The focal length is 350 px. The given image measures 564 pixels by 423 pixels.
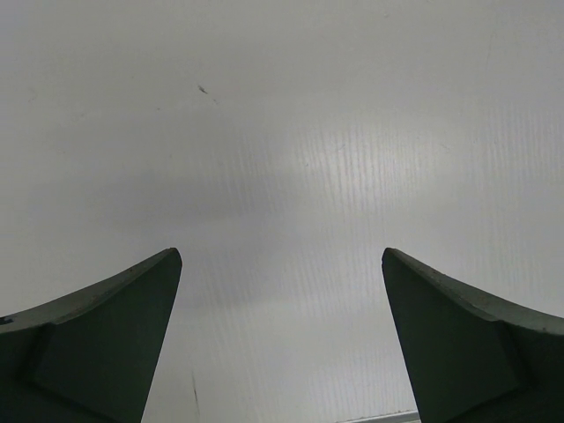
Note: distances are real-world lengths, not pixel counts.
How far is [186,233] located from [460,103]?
0.219 m

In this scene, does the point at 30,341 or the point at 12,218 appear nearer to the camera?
the point at 30,341

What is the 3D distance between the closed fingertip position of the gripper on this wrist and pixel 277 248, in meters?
0.107

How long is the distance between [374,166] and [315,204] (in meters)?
0.051

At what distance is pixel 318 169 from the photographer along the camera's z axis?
0.248 meters

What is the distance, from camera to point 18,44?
0.225 meters

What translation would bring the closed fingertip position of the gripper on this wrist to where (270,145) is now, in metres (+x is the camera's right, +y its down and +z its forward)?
(-0.007, -0.067, 0.094)

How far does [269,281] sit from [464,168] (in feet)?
0.550

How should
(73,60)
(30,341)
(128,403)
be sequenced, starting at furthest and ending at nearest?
(73,60) > (128,403) > (30,341)

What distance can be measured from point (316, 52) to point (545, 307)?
0.879 ft

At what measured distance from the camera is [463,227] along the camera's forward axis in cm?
26.1

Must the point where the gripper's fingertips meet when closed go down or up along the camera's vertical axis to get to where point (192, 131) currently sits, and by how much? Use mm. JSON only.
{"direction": "up", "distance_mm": 76}

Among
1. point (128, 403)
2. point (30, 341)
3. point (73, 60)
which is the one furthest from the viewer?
point (73, 60)

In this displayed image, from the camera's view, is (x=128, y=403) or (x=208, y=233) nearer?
(x=128, y=403)

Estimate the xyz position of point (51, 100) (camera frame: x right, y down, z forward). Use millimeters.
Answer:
(-157, -79, 231)

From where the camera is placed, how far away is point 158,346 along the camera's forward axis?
12.5 cm

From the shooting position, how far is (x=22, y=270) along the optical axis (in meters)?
0.248

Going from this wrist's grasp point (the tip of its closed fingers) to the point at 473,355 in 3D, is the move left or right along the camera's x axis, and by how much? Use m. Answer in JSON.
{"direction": "right", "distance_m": 0.045}

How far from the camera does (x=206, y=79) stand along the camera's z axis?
0.770ft

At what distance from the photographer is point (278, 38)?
0.233 meters

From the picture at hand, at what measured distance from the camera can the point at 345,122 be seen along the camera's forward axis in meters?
0.244

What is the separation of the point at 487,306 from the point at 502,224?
21.4 centimetres

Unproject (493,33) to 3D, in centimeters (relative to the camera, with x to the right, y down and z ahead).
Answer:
(14.7, -12.9, 24.0)

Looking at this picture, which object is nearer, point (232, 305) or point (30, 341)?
point (30, 341)

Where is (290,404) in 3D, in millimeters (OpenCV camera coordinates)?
(5, 151, 277)

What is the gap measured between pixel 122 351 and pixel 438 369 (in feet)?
0.296

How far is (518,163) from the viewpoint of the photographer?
10.07 inches
